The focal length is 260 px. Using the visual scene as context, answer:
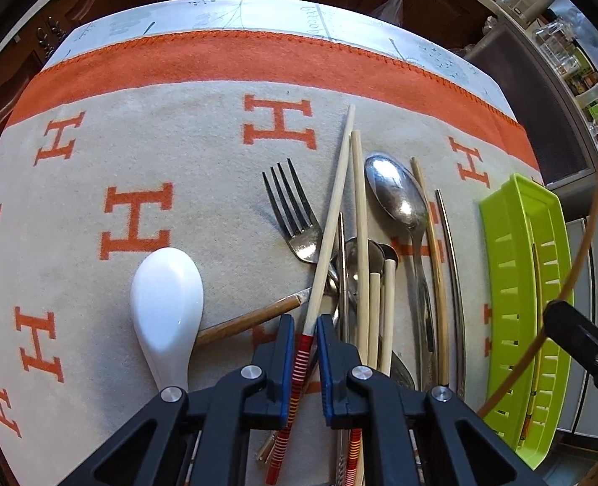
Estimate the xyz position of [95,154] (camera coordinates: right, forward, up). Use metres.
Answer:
(-0.135, 0.124, 0.061)

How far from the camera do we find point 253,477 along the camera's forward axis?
10.4cm

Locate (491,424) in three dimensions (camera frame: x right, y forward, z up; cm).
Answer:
(16.3, 12.9, -14.8)

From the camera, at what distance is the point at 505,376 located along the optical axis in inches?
5.24

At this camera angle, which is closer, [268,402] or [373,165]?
[268,402]

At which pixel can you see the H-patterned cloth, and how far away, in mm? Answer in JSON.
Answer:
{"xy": [202, 150], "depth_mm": 140}

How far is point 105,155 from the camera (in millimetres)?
126

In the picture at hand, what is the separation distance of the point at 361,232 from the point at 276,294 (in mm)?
57

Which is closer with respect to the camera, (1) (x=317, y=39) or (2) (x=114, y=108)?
(2) (x=114, y=108)

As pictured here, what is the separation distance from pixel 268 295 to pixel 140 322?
0.219 feet

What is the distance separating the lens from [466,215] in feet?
0.57

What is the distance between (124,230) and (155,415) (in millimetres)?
105

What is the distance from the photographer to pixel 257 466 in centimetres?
10.7

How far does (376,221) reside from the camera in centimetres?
15.3

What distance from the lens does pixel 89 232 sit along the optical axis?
115 mm

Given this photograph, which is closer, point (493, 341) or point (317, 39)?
point (493, 341)

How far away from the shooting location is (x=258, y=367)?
7.8 cm
